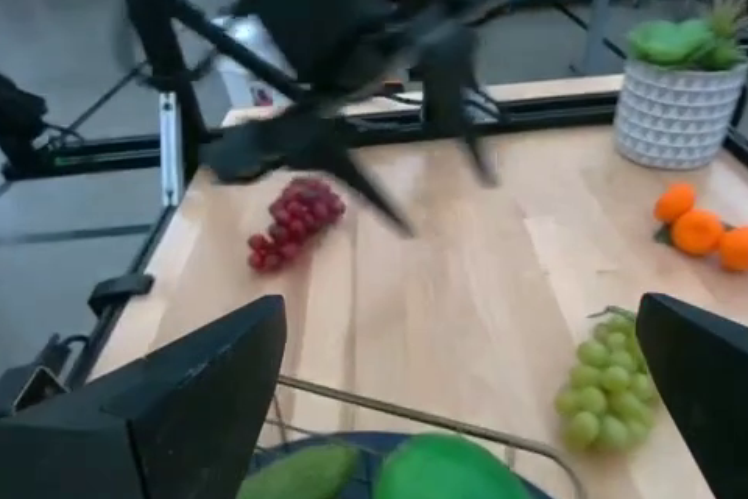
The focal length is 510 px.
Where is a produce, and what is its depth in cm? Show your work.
Position in the image: (307, 208)
Opposite edges: (250, 265), (328, 187)
Span in the image = sqrt((328 - 250)**2 + (265 - 187)**2) = 110 px
Actual span ~ 12.5 cm
Distance = focal length * actual span / span in the image = 510 * 12.5 / 110 = 58.0 cm
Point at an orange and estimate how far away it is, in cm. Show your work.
Position in the image: (695, 233)
Opposite edges: (687, 253), (706, 211)
Span in the image = sqrt((706 - 687)**2 + (253 - 211)**2) = 46 px
Actual span ~ 4.5 cm
Distance = focal length * actual span / span in the image = 510 * 4.5 / 46 = 49.9 cm
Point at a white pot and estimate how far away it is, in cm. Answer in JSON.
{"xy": [675, 102], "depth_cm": 57.8}
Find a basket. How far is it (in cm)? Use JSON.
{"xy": [293, 437], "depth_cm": 37.4}
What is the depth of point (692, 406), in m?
0.09
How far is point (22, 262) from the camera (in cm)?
193.3
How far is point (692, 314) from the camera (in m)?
0.09
